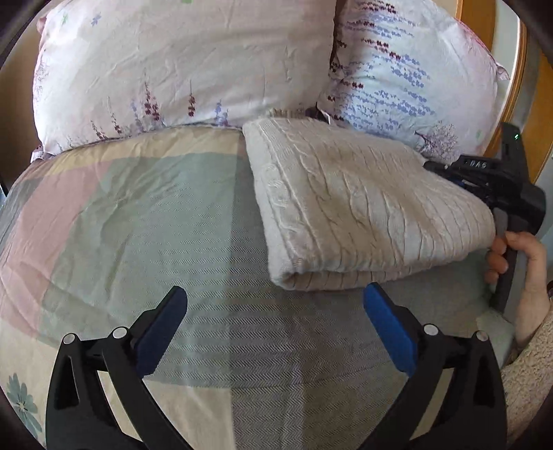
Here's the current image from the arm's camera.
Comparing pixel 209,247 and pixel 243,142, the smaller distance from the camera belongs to pixel 209,247.
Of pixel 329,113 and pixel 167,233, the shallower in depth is pixel 167,233.
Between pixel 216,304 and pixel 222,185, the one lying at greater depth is pixel 222,185.
